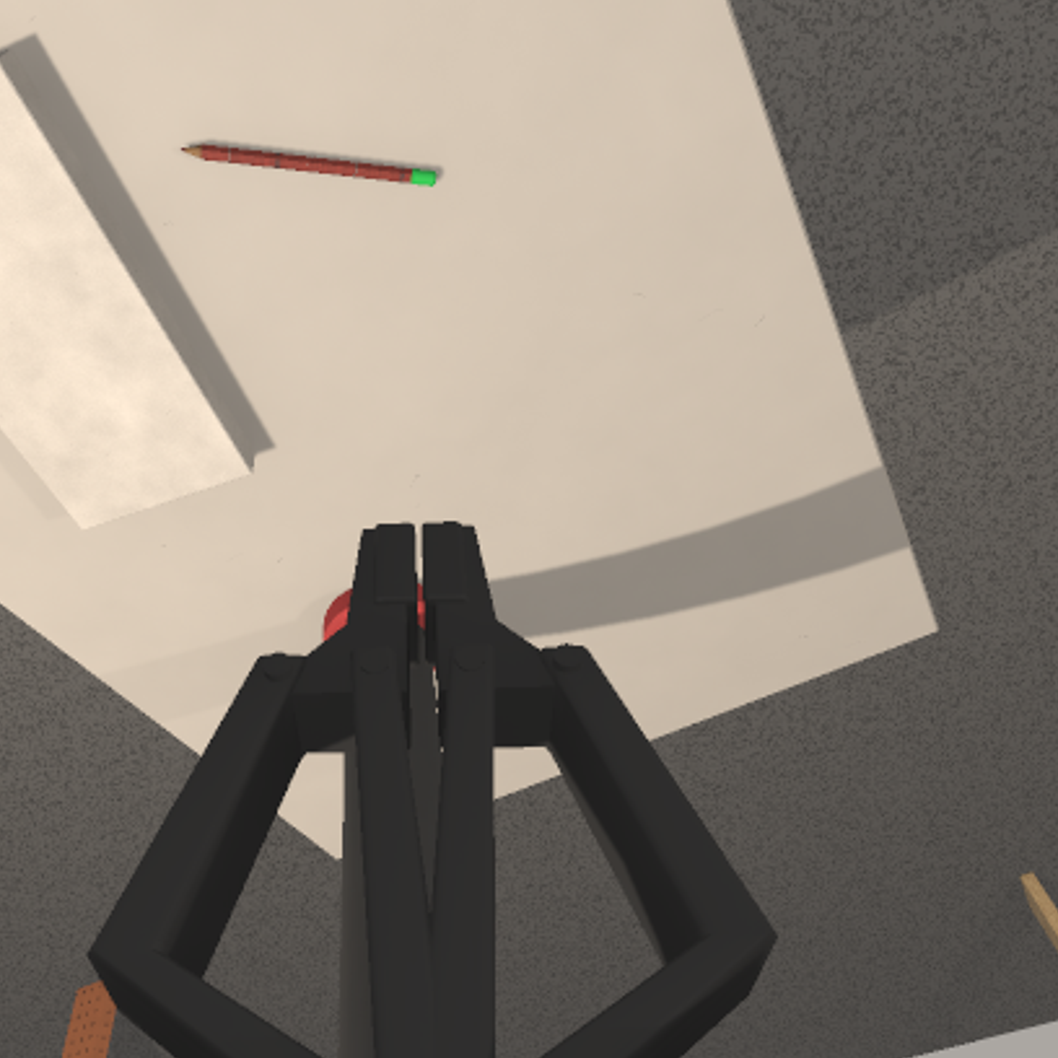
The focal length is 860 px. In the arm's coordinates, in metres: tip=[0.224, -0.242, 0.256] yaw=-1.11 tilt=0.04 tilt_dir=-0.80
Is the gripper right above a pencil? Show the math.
Pencil: at (312, 164)
Going straight down, the gripper lands at: (378, 122)
Offset right in the image ≈ -0.033 m
Offset up in the image ≈ -0.016 m
Image right, in the arm's axes = (cos(yaw), sin(yaw)) = (cos(-1.11), sin(-1.11)) = (0.445, -0.896)
Image up, in the arm's axes = (-sin(yaw), cos(yaw)) = (0.896, 0.445)
Move = offset right · image right + offset up · image up = -0.033 · (0.445, -0.896) + (-0.016) · (0.896, 0.445) = (-0.029, 0.022) m
Target = tip + move = (0.224, -0.242) + (-0.029, 0.022) = (0.195, -0.220) m
Length of the move = √((-0.029)² + 0.022²) = 0.036 m
Lined up (within 0.02 m)? 0.036 ≥ 0.02, so no
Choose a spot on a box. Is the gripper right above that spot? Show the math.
Box: at (27, 289)
Going straight down, the gripper lands at: (378, 122)
Offset right in the image ≈ -0.176 m
Offset up in the image ≈ -0.065 m
Image right, in the arm's axes = (cos(yaw), sin(yaw)) = (cos(-1.11), sin(-1.11)) = (0.445, -0.896)
Image up, in the arm's axes = (-sin(yaw), cos(yaw)) = (0.896, 0.445)
Move = offset right · image right + offset up · image up = -0.176 · (0.445, -0.896) + (-0.065) · (0.896, 0.445) = (-0.137, 0.129) m
Target = tip + move = (0.224, -0.242) + (-0.137, 0.129) = (0.087, -0.113) m
Length of the move = √((-0.137)² + 0.129²) = 0.188 m
Lined up (within 0.02 m)? 0.188 ≥ 0.02, so no
